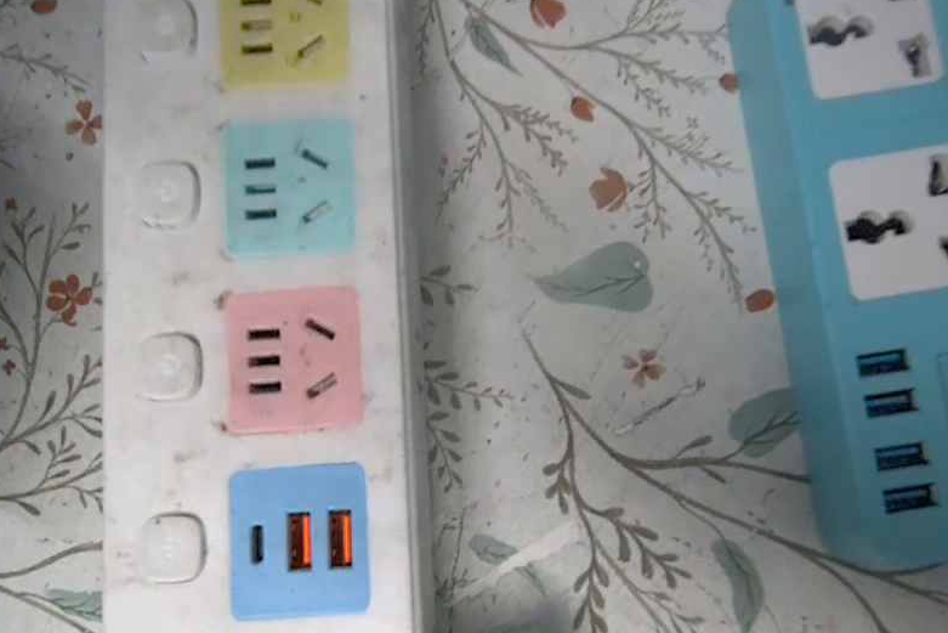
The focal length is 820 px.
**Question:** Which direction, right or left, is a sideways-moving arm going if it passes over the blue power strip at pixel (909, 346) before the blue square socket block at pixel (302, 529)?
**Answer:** left

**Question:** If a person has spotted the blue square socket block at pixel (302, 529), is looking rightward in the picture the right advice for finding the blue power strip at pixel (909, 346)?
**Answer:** yes

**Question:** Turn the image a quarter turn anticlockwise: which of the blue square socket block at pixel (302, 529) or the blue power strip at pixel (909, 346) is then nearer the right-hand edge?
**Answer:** the blue square socket block

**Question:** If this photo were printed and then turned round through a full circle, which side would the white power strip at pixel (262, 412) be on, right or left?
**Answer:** left

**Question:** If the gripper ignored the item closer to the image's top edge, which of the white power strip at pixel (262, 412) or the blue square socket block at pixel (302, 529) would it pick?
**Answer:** the blue square socket block

